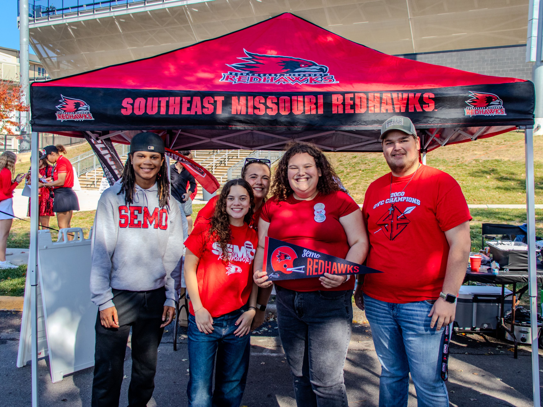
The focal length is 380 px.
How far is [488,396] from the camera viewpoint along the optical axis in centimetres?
320

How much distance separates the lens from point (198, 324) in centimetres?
231

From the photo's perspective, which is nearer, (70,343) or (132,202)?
(132,202)

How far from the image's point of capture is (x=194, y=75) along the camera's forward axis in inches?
132

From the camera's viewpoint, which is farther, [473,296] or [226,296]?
[473,296]

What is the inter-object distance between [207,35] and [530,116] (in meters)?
27.0

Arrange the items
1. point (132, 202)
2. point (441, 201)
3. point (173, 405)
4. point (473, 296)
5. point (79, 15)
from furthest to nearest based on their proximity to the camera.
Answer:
point (79, 15)
point (473, 296)
point (173, 405)
point (132, 202)
point (441, 201)

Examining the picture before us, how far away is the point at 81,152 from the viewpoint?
85.6 feet

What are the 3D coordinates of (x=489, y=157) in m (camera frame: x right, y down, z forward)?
(8.84, -1.88, 15.14)

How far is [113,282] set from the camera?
2463mm

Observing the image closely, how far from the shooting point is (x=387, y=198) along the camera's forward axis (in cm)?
233

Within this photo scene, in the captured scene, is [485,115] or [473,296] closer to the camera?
[485,115]

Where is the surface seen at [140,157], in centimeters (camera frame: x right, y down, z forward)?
(-86, -30, 252)

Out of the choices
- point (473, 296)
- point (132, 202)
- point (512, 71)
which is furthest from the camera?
point (512, 71)

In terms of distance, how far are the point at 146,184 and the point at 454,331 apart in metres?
3.75

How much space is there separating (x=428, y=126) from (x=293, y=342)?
6.13 feet

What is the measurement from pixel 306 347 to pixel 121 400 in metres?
1.86

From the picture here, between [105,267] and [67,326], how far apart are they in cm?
150

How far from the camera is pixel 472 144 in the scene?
1696cm

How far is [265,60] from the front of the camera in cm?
364

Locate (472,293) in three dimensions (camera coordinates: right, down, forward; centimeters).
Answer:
(229, 103, 425)

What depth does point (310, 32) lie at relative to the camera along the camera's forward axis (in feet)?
13.1

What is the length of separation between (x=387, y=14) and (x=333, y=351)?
2429cm
